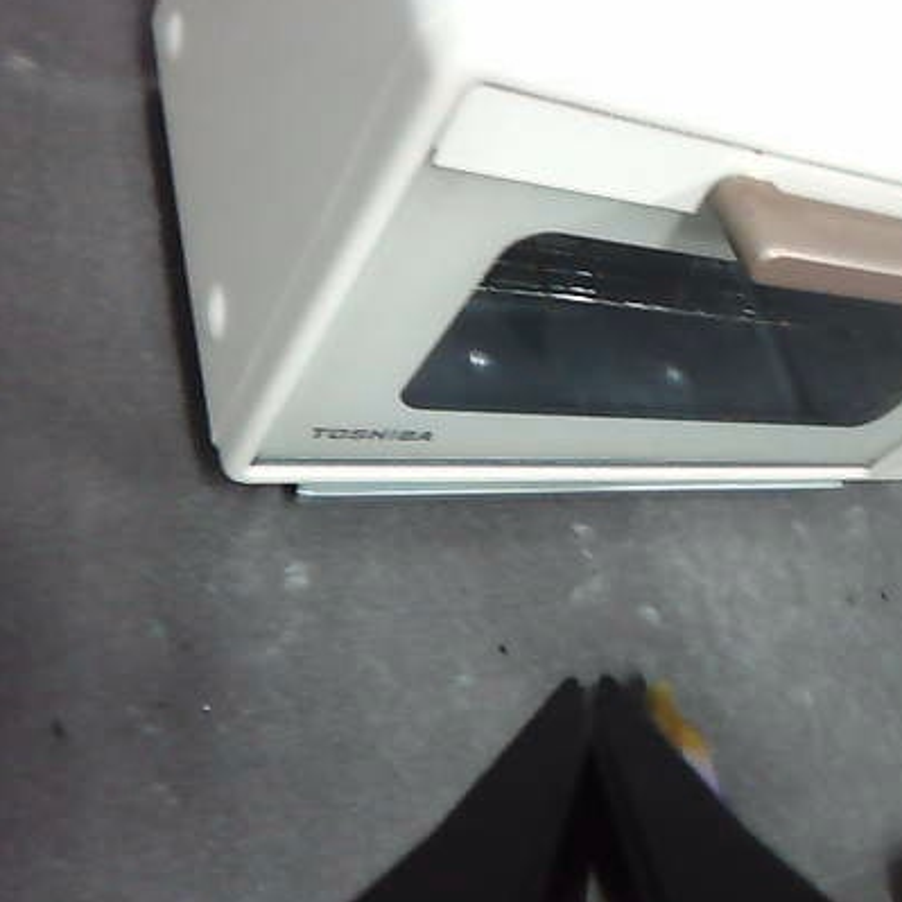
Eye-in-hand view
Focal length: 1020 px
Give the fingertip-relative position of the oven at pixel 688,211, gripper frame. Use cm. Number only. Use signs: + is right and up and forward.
[+2.4, +3.8, +16.6]
